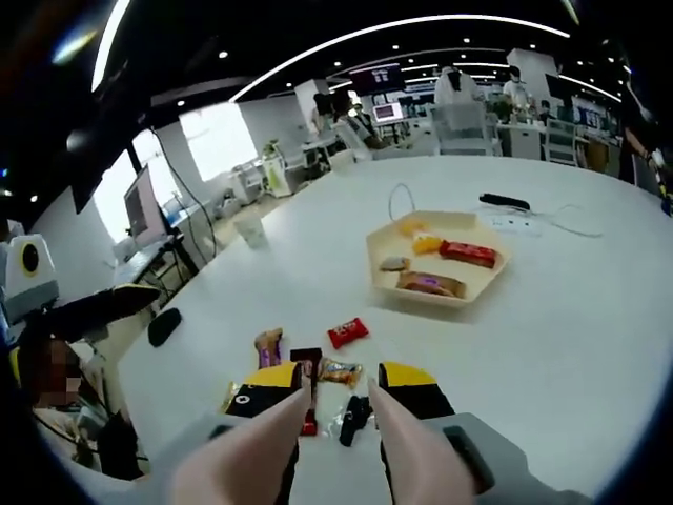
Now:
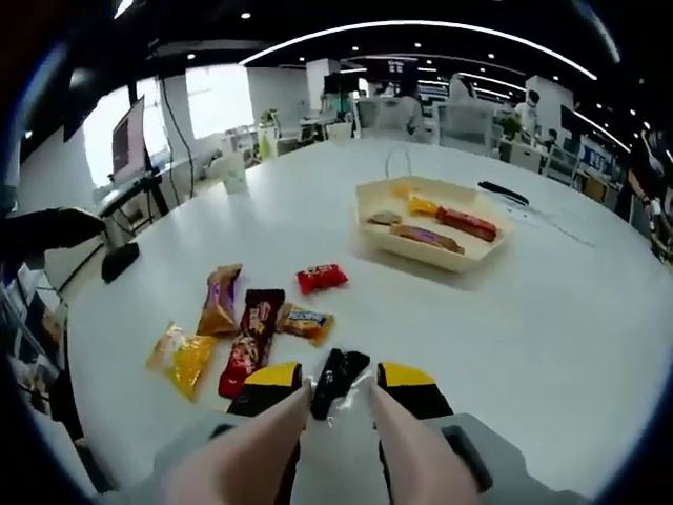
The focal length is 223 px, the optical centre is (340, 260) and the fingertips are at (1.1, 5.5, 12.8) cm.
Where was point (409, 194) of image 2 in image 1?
[414, 233]
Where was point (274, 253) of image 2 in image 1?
[306, 312]
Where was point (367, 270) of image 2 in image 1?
[384, 319]
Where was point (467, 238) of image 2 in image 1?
[469, 270]
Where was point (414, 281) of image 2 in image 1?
[426, 323]
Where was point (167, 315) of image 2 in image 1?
[224, 375]
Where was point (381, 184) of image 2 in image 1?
[387, 228]
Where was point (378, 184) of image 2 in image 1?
[384, 229]
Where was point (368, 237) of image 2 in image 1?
[381, 291]
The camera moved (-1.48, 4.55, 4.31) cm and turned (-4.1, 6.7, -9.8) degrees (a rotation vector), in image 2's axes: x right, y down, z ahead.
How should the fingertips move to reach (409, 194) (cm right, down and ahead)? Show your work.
Match in image 1: (414, 233)
Lens distortion: too large to triangulate
Estimated depth ~ 31.2 cm
Right of the camera ~ 10.4 cm
Down from the camera ~ -10.0 cm
From the fingertips = (right, down, depth) - fingertips = (10.4, -10.0, 31.2) - (1.1, 5.5, 12.8) = (9.3, -15.5, 18.4) cm
Between the fingers? no
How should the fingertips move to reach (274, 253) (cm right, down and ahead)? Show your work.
Match in image 1: (306, 312)
Lens distortion: small
With the camera's turn undone = (306, 312) rotated by (4.1, -6.7, 9.8) degrees = (272, 288)
Shift in y = 288 - 253 = 35 px
Pixels from centre = 288 - 260 = 28 px
Depth = (focal length * move down - pixels from centre * move ahead) / shift = (223 * 4.55 - 28 * 4.31) / 35 = (1014.65 - 120.68) / 35 = 893.97 / 35 = 25.5 cm
Right of the camera = (x - centre x) * depth / focal length = (274 - 340) * 25.5 / 223 = -7.5 cm
Down from the camera = (y - centre y) * depth / focal length = (253 - 260) * 25.5 / 223 = -0.8 cm
From the fingertips = (right, down, depth) - fingertips = (-7.5, -0.8, 25.5) - (1.1, 5.5, 12.8) = (-8.6, -6.3, 12.7) cm
Between the fingers? no
